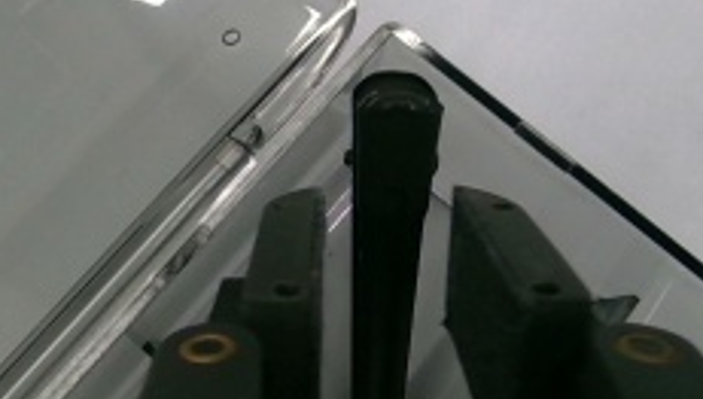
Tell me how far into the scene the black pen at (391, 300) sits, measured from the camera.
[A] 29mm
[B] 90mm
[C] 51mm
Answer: B
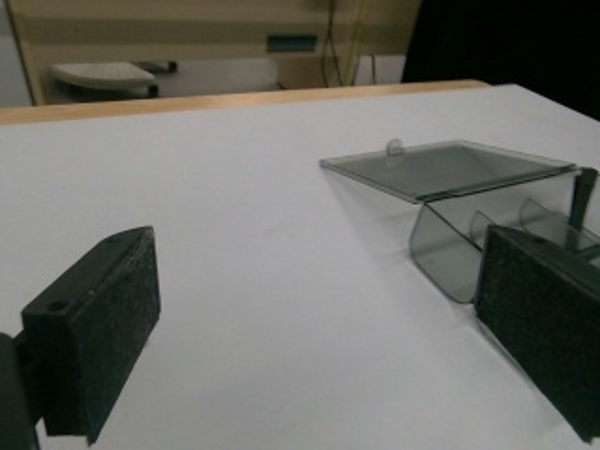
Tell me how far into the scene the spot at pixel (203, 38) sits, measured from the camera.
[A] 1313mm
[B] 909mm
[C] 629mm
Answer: A
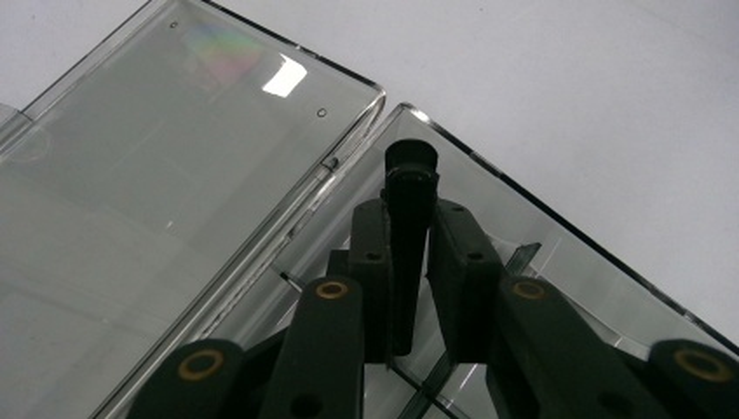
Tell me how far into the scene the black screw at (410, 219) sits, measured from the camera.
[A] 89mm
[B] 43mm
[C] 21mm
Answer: A
